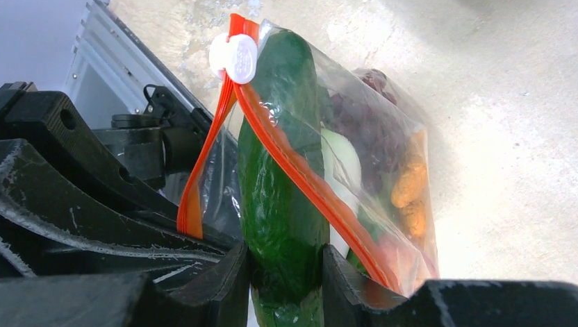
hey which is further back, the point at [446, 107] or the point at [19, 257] The point at [446, 107].
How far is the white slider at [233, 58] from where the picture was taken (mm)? Roughly 110 mm.
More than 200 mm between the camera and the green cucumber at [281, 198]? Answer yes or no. No.
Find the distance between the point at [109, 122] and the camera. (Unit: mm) Roughly 515 mm.
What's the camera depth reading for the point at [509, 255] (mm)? Roughly 282 mm.
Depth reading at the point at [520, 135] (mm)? Roughly 264 mm.
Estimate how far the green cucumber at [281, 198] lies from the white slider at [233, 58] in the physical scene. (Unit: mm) Roughly 54 mm.
